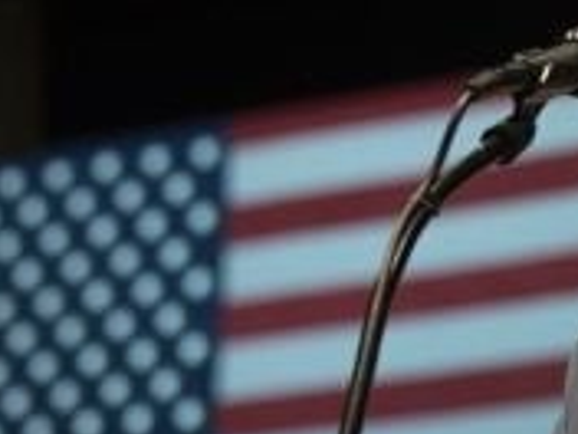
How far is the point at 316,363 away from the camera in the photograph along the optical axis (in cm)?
497

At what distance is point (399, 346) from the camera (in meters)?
4.85

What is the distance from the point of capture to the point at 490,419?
15.6 feet

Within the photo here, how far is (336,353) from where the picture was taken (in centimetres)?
495

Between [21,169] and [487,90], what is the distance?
307cm

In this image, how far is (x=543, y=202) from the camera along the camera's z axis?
4712 millimetres

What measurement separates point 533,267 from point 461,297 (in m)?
0.12

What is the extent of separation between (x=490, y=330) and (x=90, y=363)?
781 millimetres

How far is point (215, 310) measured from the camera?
5146mm

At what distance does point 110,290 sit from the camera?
17.3 ft

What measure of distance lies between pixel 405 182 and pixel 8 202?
0.87 meters

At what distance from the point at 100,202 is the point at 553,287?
92 centimetres

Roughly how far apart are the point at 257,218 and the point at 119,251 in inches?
11.0

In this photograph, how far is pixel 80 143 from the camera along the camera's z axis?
5.40 m

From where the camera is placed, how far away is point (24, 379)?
538 centimetres

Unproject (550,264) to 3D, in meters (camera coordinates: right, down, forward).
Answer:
(0.35, 0.06, 4.71)

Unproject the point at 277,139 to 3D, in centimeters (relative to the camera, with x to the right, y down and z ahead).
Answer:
(-2, -11, 512)

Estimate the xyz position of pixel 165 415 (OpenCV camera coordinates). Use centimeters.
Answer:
(-18, 29, 516)
